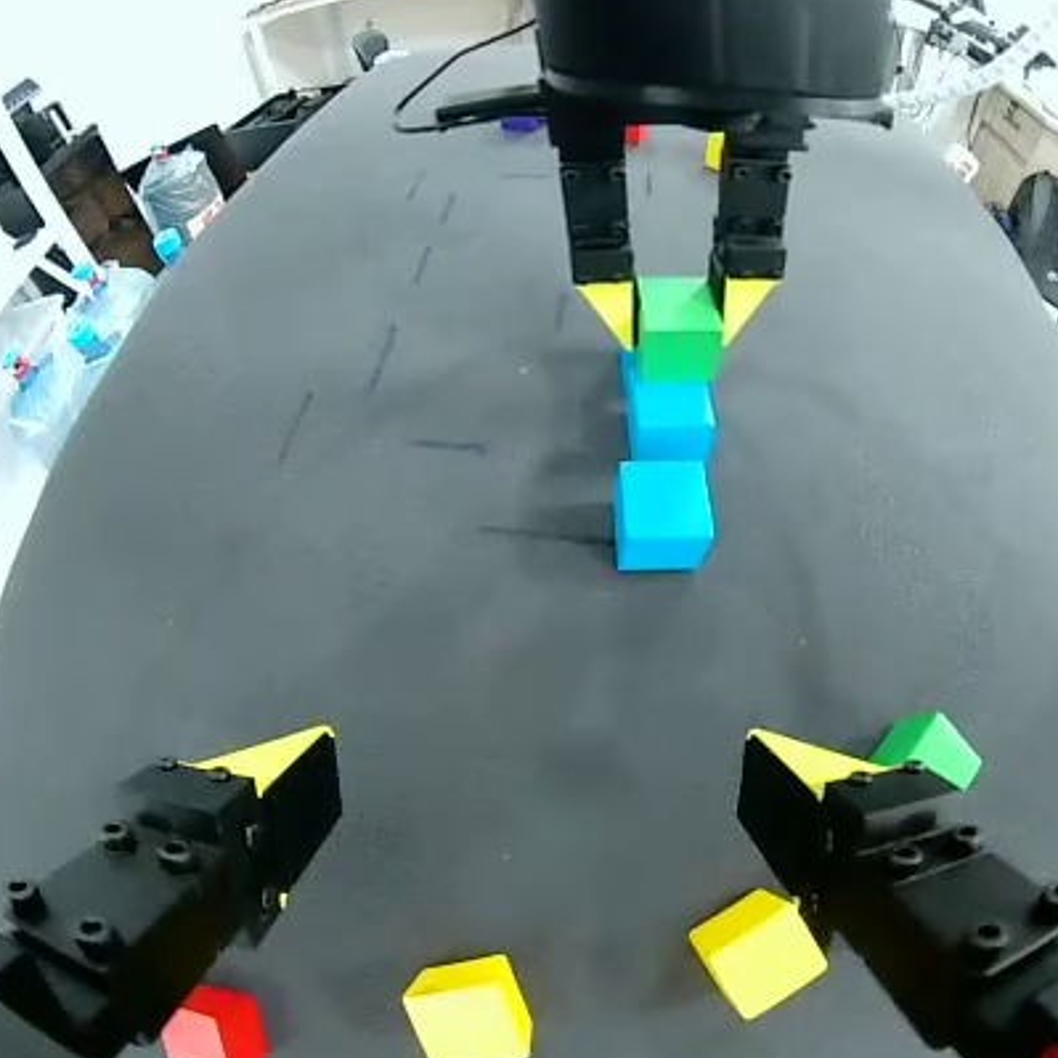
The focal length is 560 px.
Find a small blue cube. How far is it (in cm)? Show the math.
Pixel: (661, 510)
Endpoints: (616, 517), (711, 517)
Size in the image = 711 − 616 = 95 px
Real size ≈ 3.3 cm
Distance from the camera = focal length × real size ÷ size in the image = 560 × 3.3 ÷ 95 = 19.5 cm
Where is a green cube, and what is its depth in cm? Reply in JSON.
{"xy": [680, 324], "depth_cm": 18.3}
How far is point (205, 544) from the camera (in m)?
0.219
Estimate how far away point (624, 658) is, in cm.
19.3
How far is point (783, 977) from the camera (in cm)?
11.5
